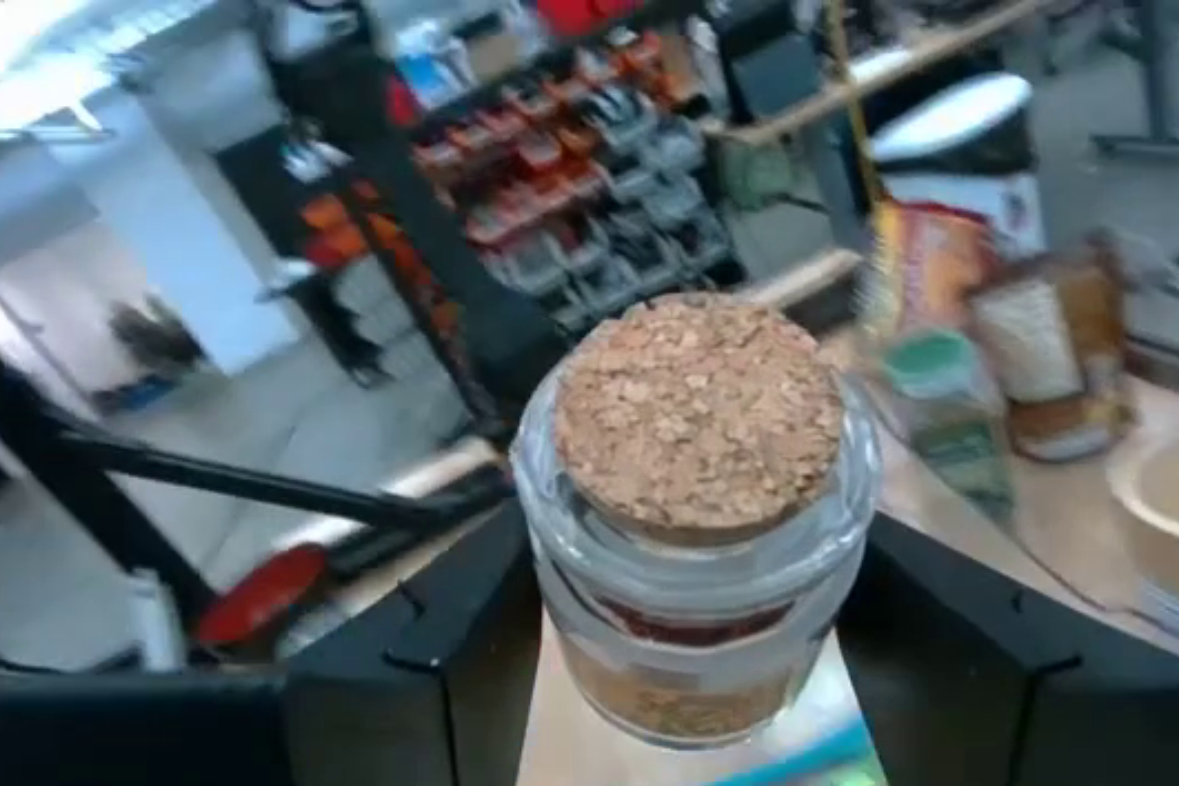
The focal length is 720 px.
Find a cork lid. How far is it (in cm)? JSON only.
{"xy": [700, 409], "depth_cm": 7.5}
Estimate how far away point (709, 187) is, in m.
2.282
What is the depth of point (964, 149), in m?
1.924
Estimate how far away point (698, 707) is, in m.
0.090
